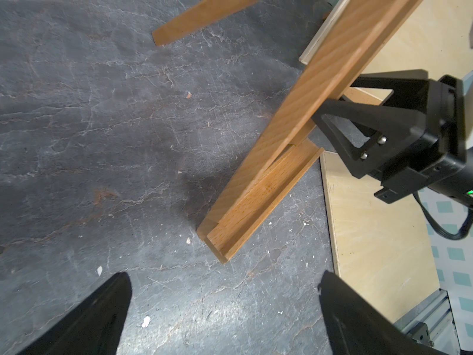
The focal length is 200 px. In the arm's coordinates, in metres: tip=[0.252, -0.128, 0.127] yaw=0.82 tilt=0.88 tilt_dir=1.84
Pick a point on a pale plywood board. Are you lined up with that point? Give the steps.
Pale plywood board: at (382, 255)
Spot straight below the gripper: (161, 256)
Error right in the image ≈ 0.428 m
Error up in the image ≈ -0.030 m
Image right, in the arm's axes = (cos(yaw), sin(yaw)) = (cos(0.82), sin(0.82)) = (0.682, 0.731)
Image up, in the arm's axes = (-sin(yaw), cos(yaw)) = (-0.731, 0.682)
Move = error right × image right + error up × image up = 0.428 × (0.682, 0.731) + (-0.030) × (-0.731, 0.682) = (0.314, 0.292) m
Goal = tip + move = (0.252, -0.128) + (0.314, 0.292) = (0.566, 0.164) m
Length of the move = √(0.314² + 0.292²) = 0.429 m
Lined up (within 0.02 m)? 0.429 ≥ 0.02, so no
